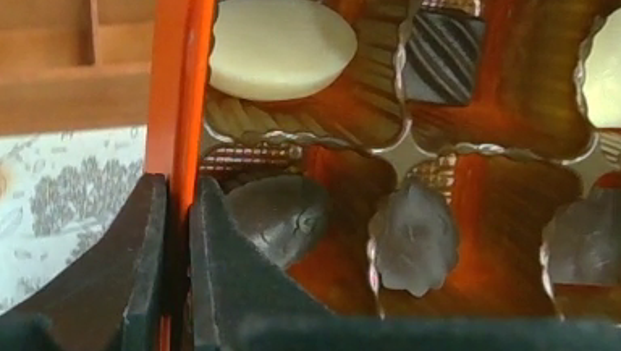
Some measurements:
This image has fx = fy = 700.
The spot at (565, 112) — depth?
7.1 in

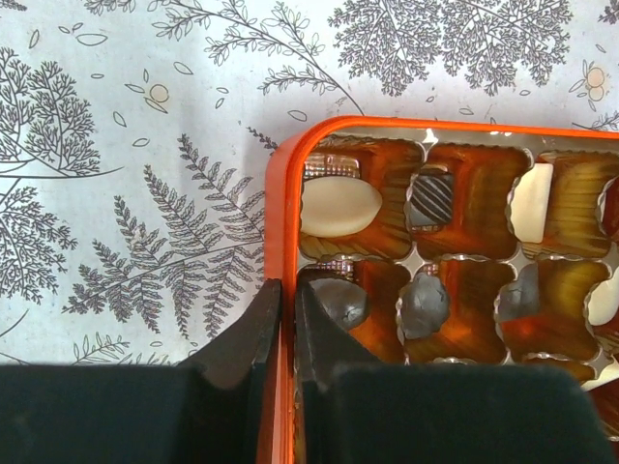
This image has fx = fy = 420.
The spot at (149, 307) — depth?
7.0 in

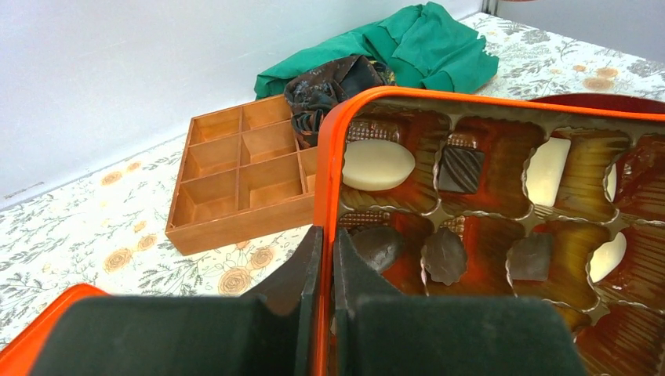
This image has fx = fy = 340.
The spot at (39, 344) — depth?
14.5 in

